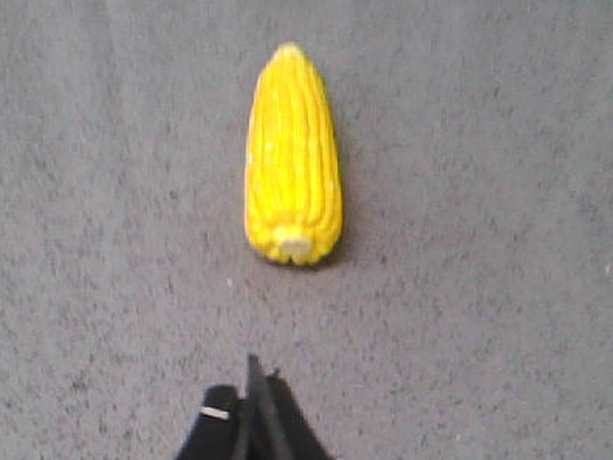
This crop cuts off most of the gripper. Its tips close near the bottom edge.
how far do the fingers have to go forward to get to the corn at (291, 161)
0.286 m

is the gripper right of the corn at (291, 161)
no

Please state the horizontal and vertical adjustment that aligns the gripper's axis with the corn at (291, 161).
0.024 m right and 0.033 m down

